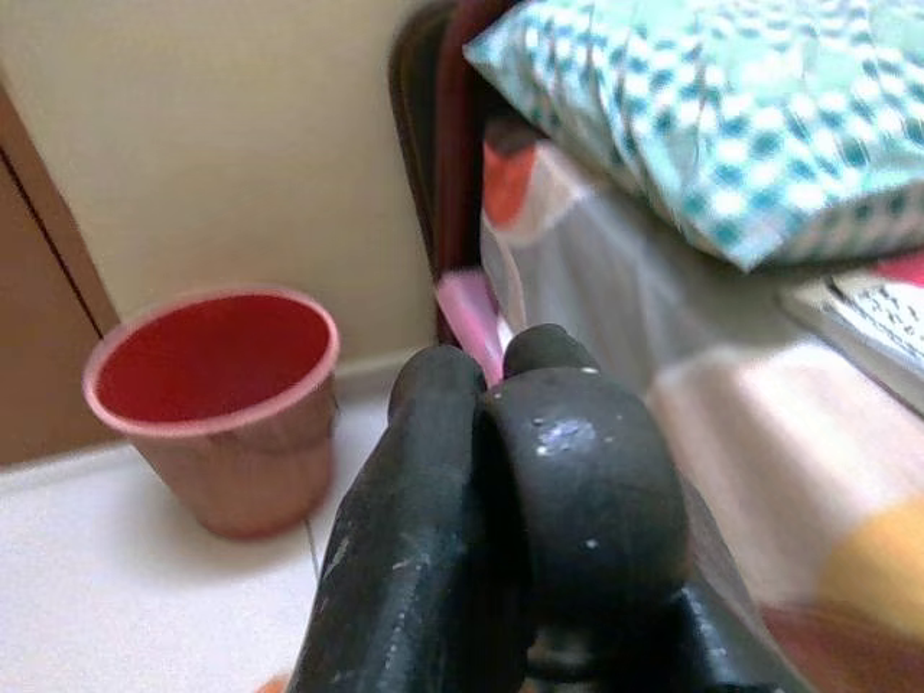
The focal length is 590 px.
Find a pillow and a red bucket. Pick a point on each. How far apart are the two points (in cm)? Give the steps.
Pillow: at (761, 119), depth ≈ 35.0 cm
Red bucket: at (217, 383), depth ≈ 87.5 cm
Offset in the image plane ≈ 58.1 cm
Depth offset = 87.5 - 35.0 = 52.5 cm
Total distance = sqrt(offset in the image plane^2 + depth offset^2) = sqrt(58.1^2 + 52.5^2) = 78.3 cm
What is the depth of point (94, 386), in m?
0.690
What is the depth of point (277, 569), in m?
0.825
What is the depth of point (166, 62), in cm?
64.1
